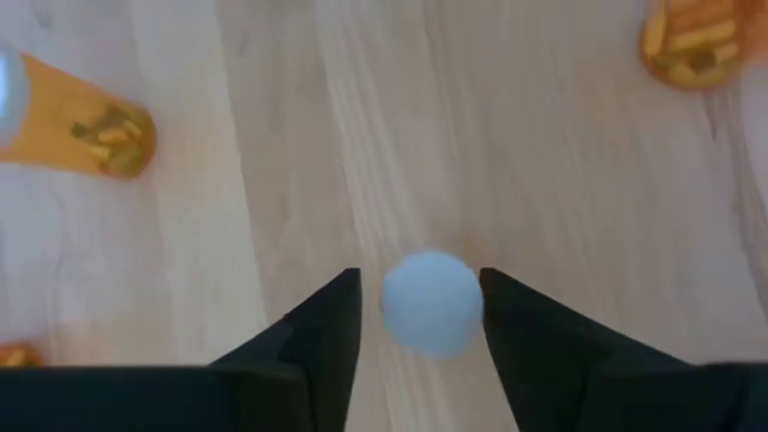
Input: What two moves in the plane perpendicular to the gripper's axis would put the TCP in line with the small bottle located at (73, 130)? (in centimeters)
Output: left 13.1 centimeters, up 3.7 centimeters
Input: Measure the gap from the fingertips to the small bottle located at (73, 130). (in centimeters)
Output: 14.7 centimeters
